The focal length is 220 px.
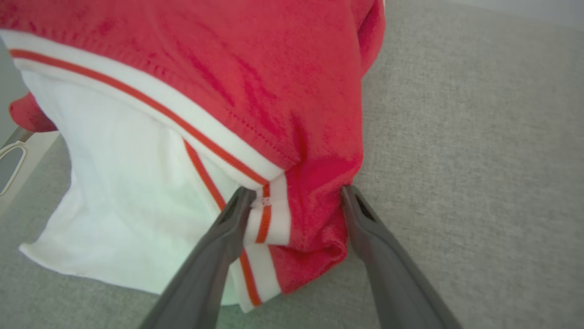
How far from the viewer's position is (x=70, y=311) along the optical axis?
9.3cm

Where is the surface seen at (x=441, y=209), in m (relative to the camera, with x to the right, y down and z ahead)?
(0.060, 0.020, 0.088)

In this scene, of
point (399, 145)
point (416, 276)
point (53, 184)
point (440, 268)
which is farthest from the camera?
point (53, 184)

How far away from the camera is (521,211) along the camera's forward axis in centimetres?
8.4

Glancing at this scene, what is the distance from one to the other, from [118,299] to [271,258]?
69 mm

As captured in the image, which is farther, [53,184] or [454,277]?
[53,184]

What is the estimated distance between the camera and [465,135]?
0.10m

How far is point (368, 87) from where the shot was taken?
11.6 cm

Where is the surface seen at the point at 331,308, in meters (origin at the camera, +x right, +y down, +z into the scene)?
(0.015, 0.054, 0.080)

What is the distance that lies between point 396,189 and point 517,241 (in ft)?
0.15

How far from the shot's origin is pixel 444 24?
13.3cm

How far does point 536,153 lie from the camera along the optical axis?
0.306ft

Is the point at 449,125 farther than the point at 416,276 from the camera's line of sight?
Yes

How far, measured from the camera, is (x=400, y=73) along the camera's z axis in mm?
118

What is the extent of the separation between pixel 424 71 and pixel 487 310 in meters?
0.11

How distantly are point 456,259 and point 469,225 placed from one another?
0.01m

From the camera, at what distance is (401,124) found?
0.345ft
